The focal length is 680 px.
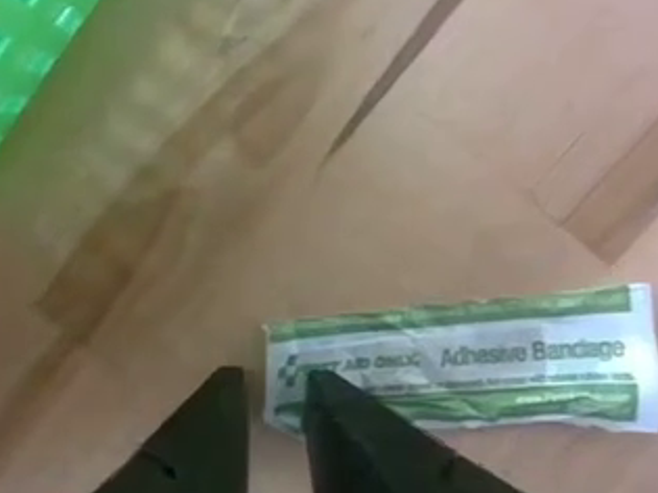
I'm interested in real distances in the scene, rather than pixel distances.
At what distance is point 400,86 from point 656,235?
4.5 centimetres

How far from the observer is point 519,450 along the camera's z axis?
0.368ft

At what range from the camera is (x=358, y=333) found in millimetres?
109

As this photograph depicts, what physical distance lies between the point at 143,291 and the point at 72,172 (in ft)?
0.073

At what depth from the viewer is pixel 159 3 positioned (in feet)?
0.338

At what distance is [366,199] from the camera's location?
10.8cm

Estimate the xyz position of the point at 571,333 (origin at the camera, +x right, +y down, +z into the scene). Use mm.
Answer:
(36, 13, 110)

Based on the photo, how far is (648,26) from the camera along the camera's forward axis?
10.9 centimetres

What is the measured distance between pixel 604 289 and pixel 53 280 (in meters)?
0.087

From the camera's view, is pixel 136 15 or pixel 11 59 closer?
pixel 11 59

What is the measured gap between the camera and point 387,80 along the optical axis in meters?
0.106

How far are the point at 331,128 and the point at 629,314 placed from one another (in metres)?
0.053

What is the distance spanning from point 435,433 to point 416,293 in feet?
0.075

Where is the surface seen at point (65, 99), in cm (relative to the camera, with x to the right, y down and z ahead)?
(-4.2, -2.3, 10.3)

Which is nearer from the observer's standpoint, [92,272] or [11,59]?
[11,59]

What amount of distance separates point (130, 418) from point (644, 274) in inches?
3.29

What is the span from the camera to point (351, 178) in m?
0.107

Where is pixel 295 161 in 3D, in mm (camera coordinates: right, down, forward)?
(-6, -13, 106)

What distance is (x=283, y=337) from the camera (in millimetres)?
108

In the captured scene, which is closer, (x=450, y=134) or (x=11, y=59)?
(x=11, y=59)

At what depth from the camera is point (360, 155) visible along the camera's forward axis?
10.7 centimetres
